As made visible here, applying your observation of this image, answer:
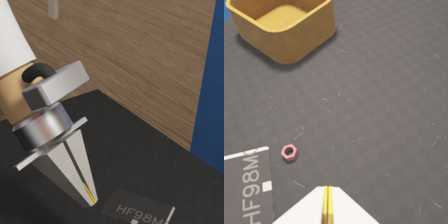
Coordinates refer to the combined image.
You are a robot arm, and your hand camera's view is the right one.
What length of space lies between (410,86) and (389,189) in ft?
0.383

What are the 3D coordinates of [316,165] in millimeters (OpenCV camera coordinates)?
(-18, 49, 201)

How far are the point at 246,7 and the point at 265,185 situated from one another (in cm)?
25.3

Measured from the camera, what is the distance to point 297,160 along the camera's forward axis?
205mm

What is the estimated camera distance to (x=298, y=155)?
0.208 meters

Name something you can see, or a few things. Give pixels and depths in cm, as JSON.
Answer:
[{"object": "tray", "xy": [280, 17], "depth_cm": 33.4}, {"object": "nut", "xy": [287, 149], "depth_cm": 20.9}]

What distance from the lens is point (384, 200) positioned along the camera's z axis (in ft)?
0.595

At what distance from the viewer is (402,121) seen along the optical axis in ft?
0.728

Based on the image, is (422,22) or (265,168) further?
(422,22)

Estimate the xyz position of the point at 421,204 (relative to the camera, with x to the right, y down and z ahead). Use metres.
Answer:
(0.068, 0.074, 0.178)

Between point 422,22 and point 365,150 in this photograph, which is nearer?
point 365,150

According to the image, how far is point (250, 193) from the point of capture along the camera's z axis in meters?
0.190

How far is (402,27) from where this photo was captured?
30.5 cm

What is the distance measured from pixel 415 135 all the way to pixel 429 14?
200 mm

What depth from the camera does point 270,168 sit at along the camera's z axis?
0.202 meters

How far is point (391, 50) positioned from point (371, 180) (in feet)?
0.550

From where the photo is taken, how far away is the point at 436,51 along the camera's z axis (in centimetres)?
27.4
